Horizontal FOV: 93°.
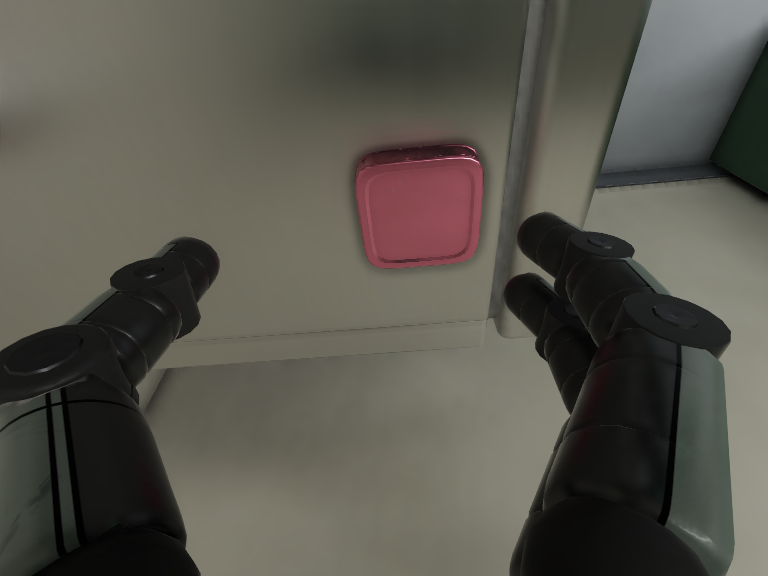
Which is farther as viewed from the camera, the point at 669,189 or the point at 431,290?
the point at 669,189

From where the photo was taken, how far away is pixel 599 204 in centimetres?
100.5

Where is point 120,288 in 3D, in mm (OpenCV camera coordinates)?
(-68, 0, 94)

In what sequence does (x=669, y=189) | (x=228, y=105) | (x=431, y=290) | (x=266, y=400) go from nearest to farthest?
(x=228, y=105)
(x=431, y=290)
(x=266, y=400)
(x=669, y=189)

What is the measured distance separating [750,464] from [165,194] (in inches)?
29.06

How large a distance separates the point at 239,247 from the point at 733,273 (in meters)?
0.962

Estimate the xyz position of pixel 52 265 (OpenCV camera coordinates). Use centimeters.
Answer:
(-24.7, -1.7, 27.3)

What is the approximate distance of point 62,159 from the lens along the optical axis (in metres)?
0.221

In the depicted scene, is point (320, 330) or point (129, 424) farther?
point (320, 330)

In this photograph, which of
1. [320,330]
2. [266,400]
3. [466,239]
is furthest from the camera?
[266,400]

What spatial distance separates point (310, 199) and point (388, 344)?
0.155m

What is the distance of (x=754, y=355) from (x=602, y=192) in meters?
0.586

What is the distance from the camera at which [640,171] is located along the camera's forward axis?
1.108 metres

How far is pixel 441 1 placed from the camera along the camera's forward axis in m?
0.174

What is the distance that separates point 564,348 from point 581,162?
0.177 meters

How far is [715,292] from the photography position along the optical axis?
72.4 centimetres

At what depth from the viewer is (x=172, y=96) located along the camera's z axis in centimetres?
19.9

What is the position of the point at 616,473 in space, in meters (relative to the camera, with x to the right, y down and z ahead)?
(0.027, 0.022, 0.043)

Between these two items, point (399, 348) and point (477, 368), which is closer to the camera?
point (399, 348)

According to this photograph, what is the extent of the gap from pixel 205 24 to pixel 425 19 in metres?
0.107

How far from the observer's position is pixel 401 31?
0.595 feet

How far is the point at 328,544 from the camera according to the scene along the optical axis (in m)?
0.464

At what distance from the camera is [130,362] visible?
0.270 feet
